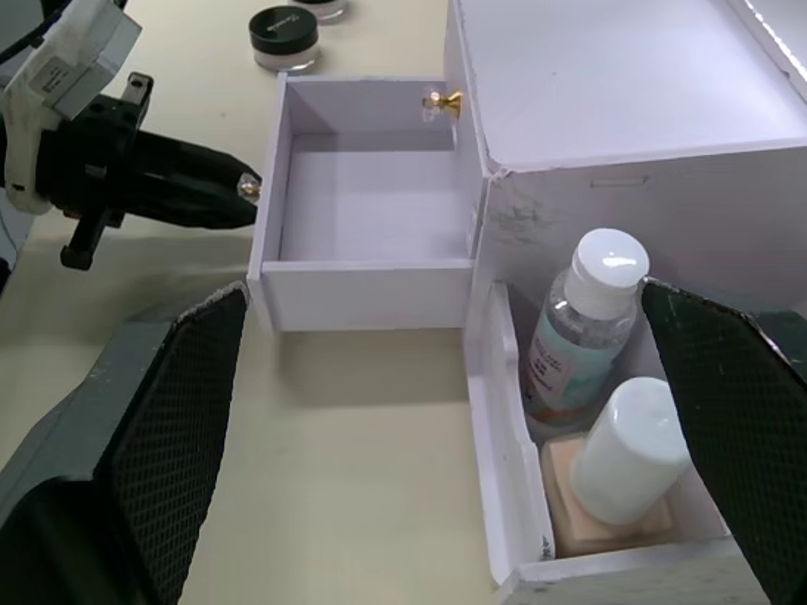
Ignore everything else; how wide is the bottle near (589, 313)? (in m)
0.028 meters
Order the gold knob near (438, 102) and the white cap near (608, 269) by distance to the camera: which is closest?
the white cap
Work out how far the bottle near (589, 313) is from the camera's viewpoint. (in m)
0.183 meters
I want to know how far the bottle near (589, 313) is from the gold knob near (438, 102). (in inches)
5.2 inches
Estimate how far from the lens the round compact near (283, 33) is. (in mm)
425 millimeters
